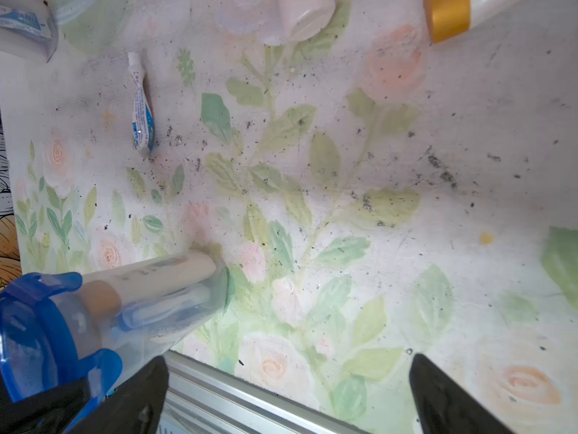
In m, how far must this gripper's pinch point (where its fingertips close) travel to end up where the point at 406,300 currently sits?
0.138

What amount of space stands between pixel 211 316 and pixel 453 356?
0.728 feet

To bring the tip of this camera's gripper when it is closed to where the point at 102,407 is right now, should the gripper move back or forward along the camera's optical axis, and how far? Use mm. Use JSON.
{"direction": "back", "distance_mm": 27}

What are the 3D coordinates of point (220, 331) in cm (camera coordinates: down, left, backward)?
(12.4, 7.9, -27.6)

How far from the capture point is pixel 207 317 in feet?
0.816

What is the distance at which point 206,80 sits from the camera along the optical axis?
0.250 metres

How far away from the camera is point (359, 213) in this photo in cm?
20.2

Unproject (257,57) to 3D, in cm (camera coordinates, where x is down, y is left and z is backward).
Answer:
(-13.4, 2.9, -22.5)

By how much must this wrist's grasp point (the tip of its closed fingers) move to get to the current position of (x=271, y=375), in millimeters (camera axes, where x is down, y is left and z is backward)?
(104, 19, -162)

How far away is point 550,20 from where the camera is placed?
0.486 ft

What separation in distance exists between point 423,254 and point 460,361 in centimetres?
8.0

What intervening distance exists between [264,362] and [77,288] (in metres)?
0.182

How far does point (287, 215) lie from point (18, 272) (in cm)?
63.0

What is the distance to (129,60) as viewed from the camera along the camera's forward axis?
0.288m

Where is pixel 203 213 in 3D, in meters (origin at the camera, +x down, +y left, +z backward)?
(-0.003, 0.094, -0.268)

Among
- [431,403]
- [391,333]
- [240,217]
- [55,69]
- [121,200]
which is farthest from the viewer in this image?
[55,69]

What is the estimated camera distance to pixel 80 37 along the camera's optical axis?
32.2 cm

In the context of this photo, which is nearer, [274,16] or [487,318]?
[487,318]

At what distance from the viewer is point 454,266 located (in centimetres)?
17.8

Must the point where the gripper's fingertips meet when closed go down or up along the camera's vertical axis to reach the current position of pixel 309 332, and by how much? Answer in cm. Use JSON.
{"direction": "down", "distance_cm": 5.0}

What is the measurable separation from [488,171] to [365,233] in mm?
89

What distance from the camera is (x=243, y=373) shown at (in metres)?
0.269

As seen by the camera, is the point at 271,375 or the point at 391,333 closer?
the point at 391,333

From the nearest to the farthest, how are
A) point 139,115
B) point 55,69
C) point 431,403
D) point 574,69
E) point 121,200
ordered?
point 431,403 → point 574,69 → point 139,115 → point 121,200 → point 55,69

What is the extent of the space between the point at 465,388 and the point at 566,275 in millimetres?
101

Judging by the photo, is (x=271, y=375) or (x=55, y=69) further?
(x=55, y=69)

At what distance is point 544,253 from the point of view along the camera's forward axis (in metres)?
0.158
